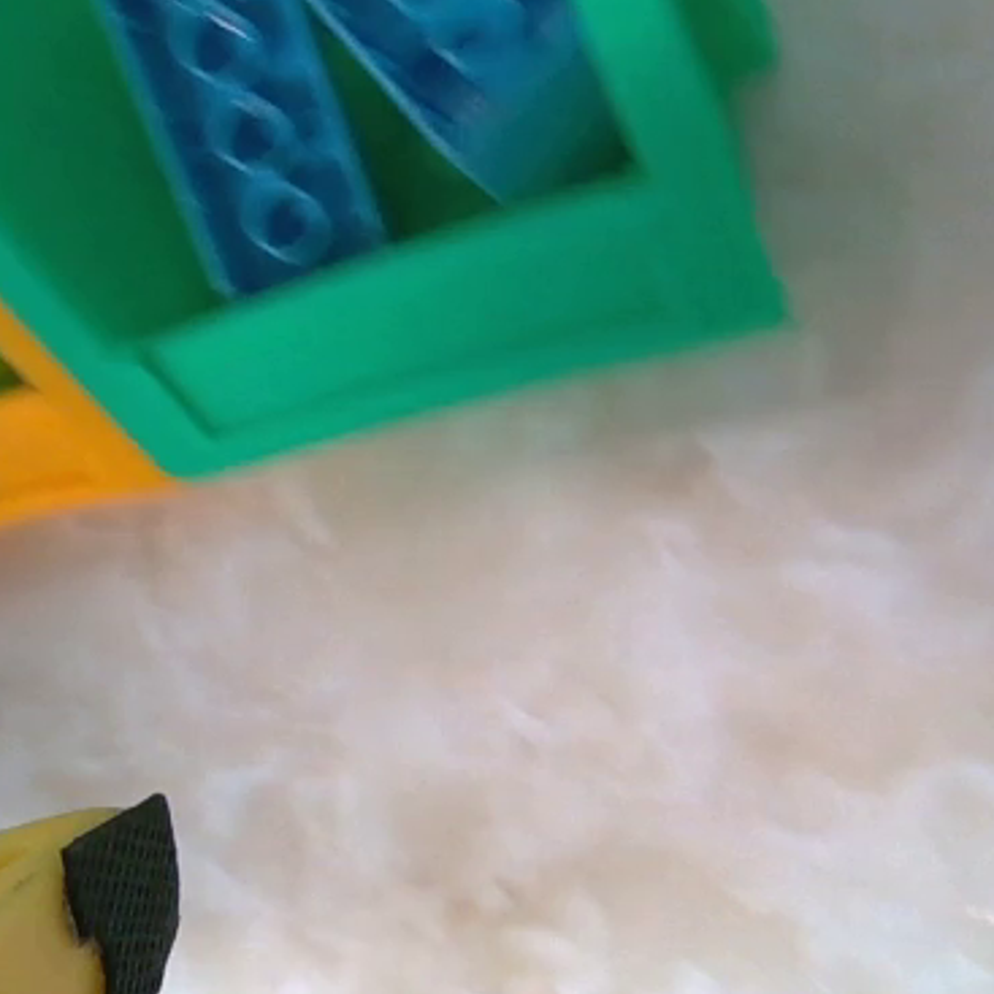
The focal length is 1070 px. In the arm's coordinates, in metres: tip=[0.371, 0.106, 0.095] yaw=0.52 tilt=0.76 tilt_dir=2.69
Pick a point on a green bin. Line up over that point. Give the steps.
Green bin: pixel (453, 301)
Going straight down, the gripper lands at: (877, 756)
Offset right in the image: about -0.048 m
Offset up in the image: about 0.069 m
Image right, in the arm's axes = (cos(yaw), sin(yaw)) = (cos(0.52), sin(0.52)) = (0.868, 0.497)
Image up, in the arm's axes = (-sin(yaw), cos(yaw)) = (-0.497, 0.868)
Move = offset right * image right + offset up * image up = -0.048 * (0.868, 0.497) + 0.069 * (-0.497, 0.868) = (-0.076, 0.036) m
Goal = tip + move = (0.371, 0.106) + (-0.076, 0.036) = (0.295, 0.142) m
Length of the move = sqrt((-0.076)^2 + 0.036^2) = 0.084 m
Lined up before the move (within 0.02 m)? 0.084 >= 0.02, so no
